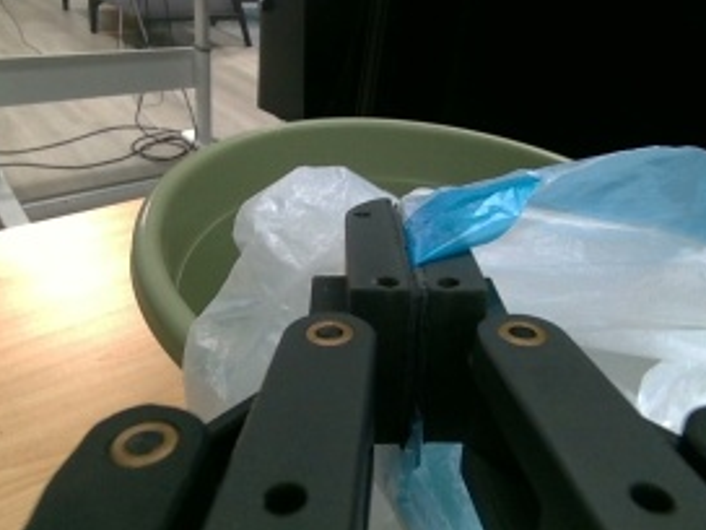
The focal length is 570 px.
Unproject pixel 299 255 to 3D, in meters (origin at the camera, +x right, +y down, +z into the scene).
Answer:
(-0.014, -0.002, 0.148)

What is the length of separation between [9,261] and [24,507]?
0.25 metres

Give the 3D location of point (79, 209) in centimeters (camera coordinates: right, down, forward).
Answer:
(-84.9, -17.4, 175.3)

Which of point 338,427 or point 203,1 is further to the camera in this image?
point 203,1

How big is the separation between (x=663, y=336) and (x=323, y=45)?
181.9cm

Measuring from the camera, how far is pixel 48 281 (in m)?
0.46

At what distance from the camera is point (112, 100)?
8.336ft

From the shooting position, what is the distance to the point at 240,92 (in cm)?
286.0

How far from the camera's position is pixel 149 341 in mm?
420

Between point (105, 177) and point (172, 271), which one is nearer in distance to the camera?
point (172, 271)

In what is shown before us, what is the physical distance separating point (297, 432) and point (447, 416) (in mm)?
38

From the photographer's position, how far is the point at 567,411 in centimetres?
6.3

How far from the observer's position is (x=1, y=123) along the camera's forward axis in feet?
7.23

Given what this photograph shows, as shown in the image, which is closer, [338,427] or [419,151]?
[338,427]

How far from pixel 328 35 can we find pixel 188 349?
5.946 feet

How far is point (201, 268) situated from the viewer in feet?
0.73

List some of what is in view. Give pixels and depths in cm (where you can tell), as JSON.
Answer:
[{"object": "bin", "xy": [201, 214], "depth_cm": 22.6}, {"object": "film", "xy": [613, 253]}]

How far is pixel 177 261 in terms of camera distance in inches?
7.93
